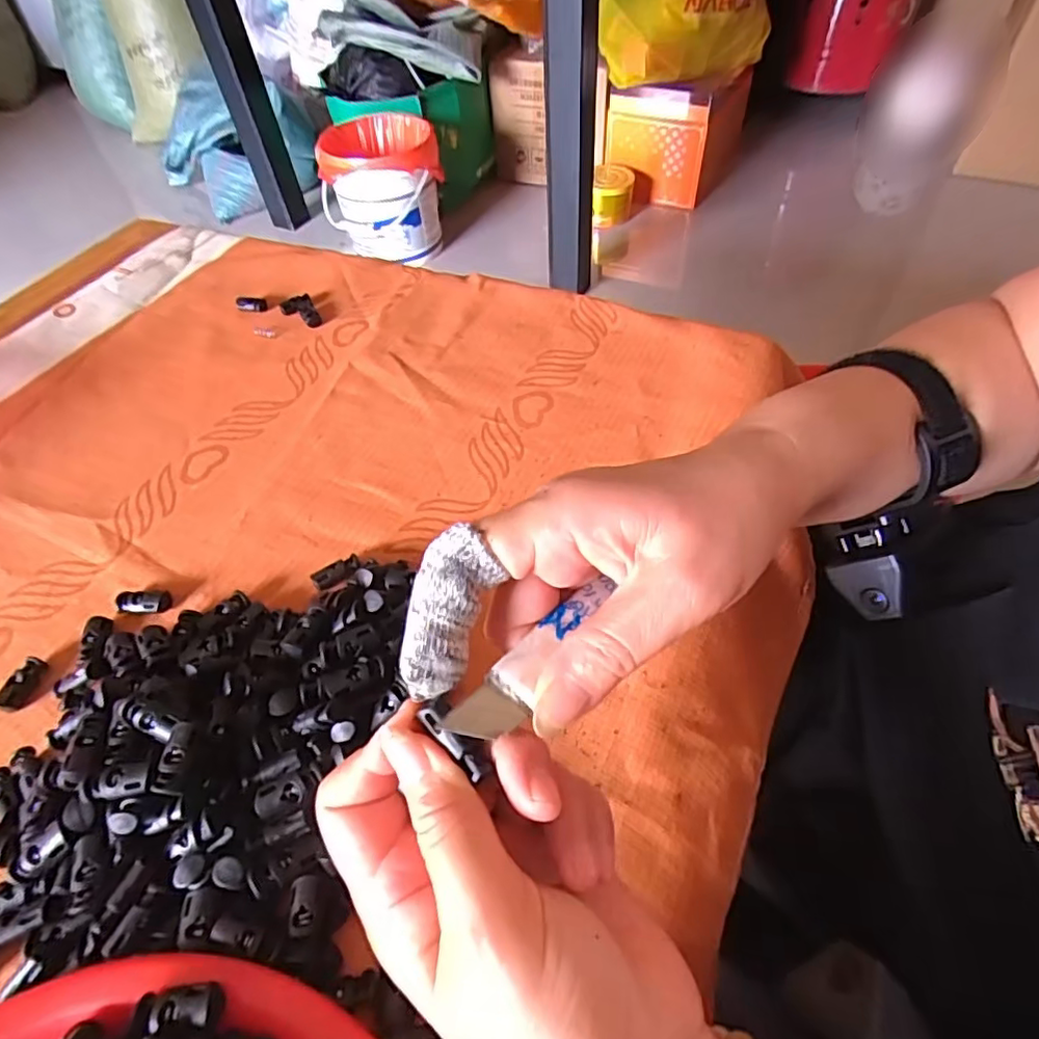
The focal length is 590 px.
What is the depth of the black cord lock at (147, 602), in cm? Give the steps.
Endpoints: (115, 605), (173, 600)
Actual span ≈ 3.2 cm
Span in pixels = √((173 − 115)² + (605 − 600)²) = 58 px
Depth = focal length × actual span / span in pixels = 590 × 3.2 / 58 = 32.6 cm
